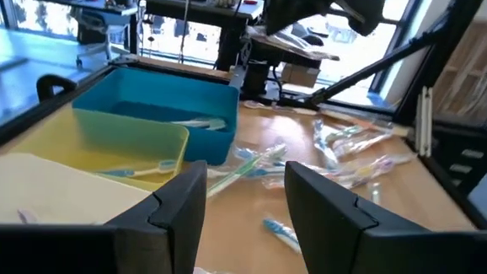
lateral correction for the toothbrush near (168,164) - Left.
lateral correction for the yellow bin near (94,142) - Left.
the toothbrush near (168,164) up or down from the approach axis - Down.
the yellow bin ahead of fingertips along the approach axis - 28.5 centimetres.
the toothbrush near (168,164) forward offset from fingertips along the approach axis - 25.8 centimetres.
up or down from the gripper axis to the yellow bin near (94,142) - Down.
